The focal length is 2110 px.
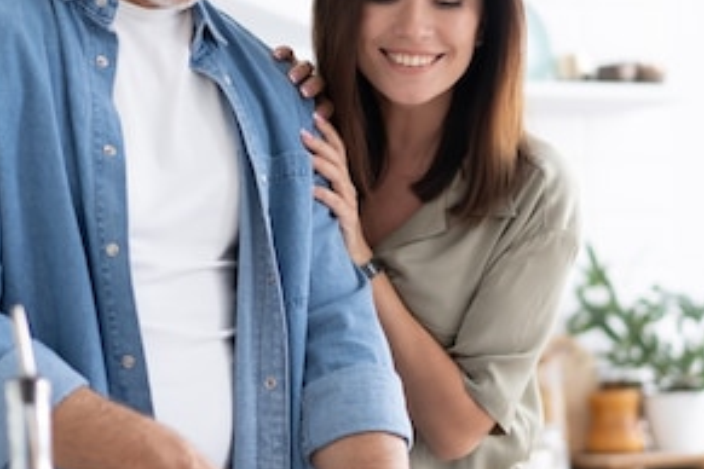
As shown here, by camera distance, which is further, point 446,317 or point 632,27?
point 632,27

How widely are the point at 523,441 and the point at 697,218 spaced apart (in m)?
2.08

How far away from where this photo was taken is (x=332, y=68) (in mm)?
2566

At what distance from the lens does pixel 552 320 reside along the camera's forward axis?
8.63 feet

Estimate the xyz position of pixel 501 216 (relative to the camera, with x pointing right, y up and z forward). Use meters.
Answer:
(0.18, 0.02, 2.57)

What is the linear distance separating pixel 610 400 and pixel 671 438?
0.15 meters

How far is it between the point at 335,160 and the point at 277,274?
302 millimetres

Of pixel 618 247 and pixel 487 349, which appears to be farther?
pixel 618 247

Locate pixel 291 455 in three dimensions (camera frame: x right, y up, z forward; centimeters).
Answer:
(-6, -22, 213)

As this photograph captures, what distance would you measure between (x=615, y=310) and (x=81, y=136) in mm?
2373

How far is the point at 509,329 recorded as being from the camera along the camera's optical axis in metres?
2.55

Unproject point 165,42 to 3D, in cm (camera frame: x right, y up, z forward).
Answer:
(-19, 20, 216)

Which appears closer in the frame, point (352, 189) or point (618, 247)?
point (352, 189)

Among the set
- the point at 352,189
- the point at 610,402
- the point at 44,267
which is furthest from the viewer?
the point at 610,402

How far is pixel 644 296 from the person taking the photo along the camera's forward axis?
172 inches

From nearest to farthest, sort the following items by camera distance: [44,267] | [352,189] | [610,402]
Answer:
[44,267] < [352,189] < [610,402]

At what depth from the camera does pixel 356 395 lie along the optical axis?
212cm

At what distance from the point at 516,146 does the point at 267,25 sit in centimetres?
130

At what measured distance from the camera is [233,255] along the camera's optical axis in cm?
213

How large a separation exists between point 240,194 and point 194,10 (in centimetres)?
20

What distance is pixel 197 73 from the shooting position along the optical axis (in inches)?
85.1

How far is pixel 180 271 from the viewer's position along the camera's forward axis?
6.86 feet

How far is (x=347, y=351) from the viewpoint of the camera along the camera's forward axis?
216cm
